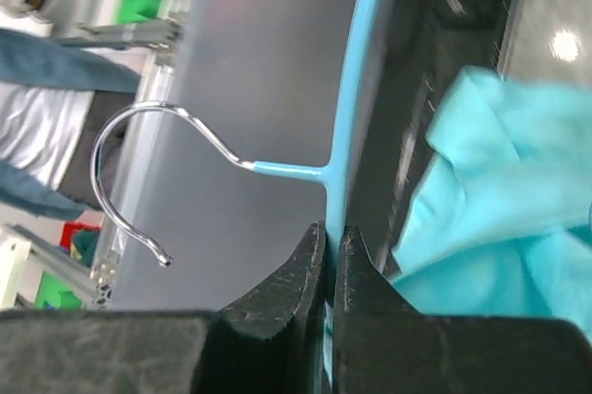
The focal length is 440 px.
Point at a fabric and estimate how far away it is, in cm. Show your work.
Pixel: (34, 121)
Edges: (30, 173), (40, 89)
Size in the image = √((40 − 30)² + (173 − 89)²) = 85 px
Real size ≈ 18.4 cm
Depth = focal length × real size / size in the image = 440 × 18.4 / 85 = 95.2 cm
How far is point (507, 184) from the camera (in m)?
0.328
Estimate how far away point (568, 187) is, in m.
0.309
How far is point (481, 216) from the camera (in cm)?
32.3
